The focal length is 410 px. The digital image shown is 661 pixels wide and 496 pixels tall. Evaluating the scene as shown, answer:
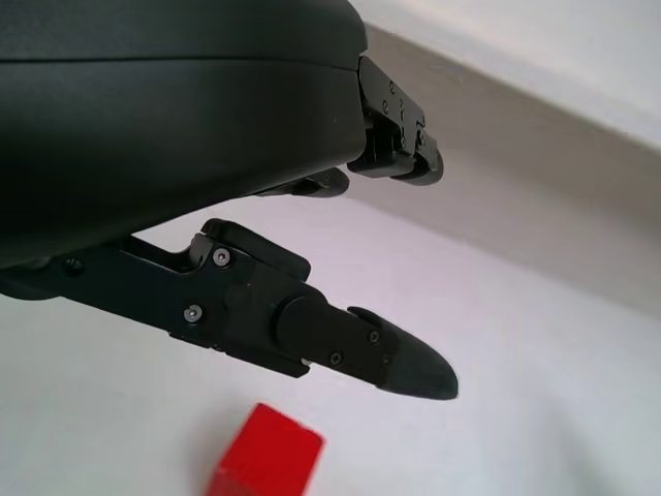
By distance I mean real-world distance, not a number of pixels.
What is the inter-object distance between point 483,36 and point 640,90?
0.656 ft

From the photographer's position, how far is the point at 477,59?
0.47m

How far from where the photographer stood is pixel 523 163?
1.781 feet

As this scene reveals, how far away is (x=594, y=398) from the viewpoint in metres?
0.44

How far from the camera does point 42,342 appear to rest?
261mm

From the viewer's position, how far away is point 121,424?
242 millimetres

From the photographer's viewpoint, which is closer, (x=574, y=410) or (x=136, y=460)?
(x=136, y=460)

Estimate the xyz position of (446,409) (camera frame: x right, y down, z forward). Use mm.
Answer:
(102, 144, 352)

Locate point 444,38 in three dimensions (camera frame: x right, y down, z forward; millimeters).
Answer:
(133, -238, 466)

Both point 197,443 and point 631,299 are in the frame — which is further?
point 631,299

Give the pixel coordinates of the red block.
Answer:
(265, 455)

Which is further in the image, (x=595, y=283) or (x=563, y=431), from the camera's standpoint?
(x=595, y=283)

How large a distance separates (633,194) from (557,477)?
407 mm

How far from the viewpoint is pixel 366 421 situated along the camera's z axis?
1.023 ft

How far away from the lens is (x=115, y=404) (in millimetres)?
249

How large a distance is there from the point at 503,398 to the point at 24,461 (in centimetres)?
37.4

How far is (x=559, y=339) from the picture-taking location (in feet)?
1.66

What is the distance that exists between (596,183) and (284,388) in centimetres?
50.3
